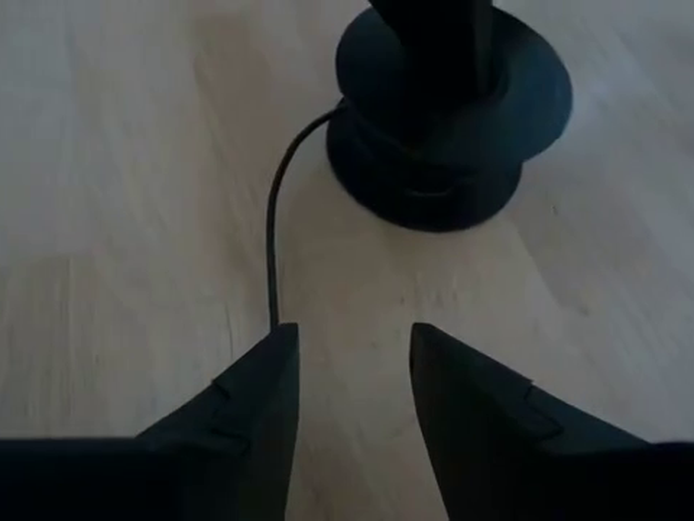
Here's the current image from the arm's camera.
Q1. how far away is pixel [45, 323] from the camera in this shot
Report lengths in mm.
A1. about 121mm

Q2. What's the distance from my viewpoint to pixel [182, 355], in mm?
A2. about 122mm

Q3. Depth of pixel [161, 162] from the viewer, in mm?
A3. about 148mm

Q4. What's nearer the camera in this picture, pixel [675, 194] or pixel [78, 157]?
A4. pixel [78, 157]

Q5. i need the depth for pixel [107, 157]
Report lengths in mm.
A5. about 146mm

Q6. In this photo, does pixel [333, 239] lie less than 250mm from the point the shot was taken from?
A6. yes

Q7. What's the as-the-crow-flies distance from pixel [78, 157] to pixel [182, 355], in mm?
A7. about 76mm

